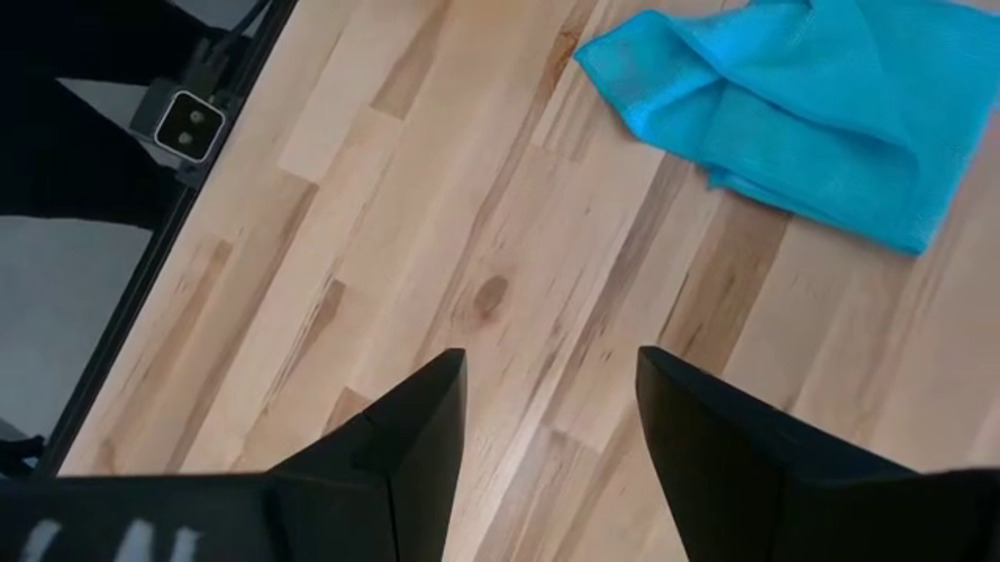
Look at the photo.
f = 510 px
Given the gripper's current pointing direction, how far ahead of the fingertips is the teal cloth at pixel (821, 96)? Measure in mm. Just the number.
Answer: 223
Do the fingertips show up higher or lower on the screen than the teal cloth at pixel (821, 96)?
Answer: lower
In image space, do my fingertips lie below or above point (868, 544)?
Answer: above
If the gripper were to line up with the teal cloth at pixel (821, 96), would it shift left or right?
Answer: right
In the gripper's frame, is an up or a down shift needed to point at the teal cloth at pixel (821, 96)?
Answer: up
